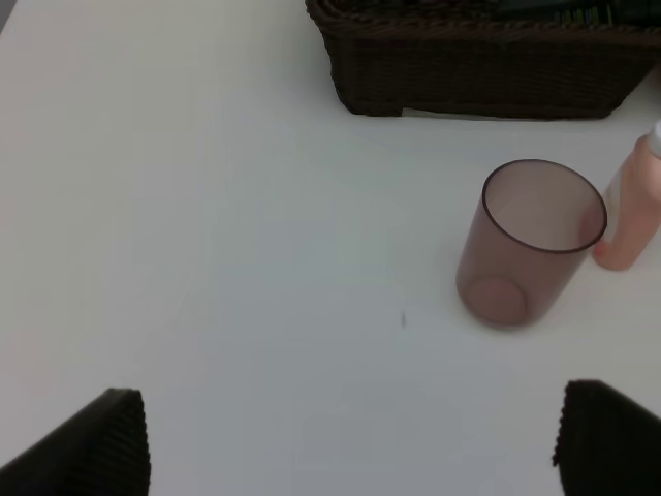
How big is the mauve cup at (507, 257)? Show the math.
Real span ≈ 11.3 cm
Opposite edges: (470, 309), (570, 170)
Span in the image = sqrt((570 - 470)^2 + (309 - 170)^2) = 171 px
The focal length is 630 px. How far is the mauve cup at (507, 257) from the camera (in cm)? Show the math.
Depth = focal length * real span / span in the image = 630 * 11.3 / 171 = 41.6 cm
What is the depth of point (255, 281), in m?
0.451
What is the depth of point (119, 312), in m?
0.431
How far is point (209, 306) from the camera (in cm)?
43.7
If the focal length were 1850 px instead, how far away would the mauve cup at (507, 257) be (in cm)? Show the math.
Depth = focal length * real span / span in the image = 1850 * 11.3 / 171 = 122.3 cm
